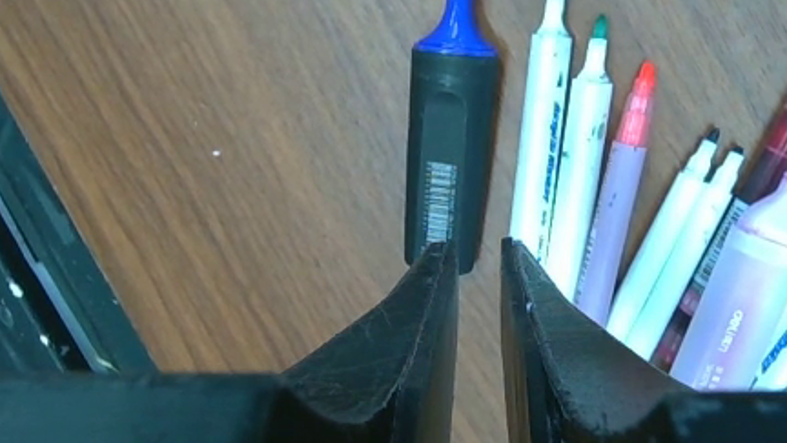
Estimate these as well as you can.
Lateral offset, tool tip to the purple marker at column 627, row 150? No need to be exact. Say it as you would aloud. Five centimetres right
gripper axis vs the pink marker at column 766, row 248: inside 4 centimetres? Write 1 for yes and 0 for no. 0
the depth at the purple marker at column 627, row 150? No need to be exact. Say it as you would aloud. Twenty-two centimetres
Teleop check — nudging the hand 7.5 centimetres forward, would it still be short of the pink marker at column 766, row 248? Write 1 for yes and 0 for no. 0
